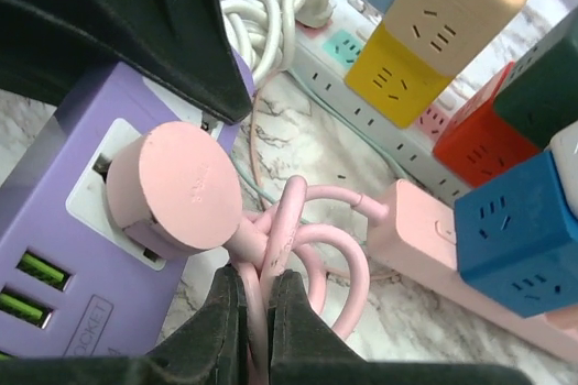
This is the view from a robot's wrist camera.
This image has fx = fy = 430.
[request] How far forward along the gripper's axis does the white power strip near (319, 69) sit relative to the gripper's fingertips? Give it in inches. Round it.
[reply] About 9 inches.
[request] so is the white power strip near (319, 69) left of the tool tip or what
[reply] no
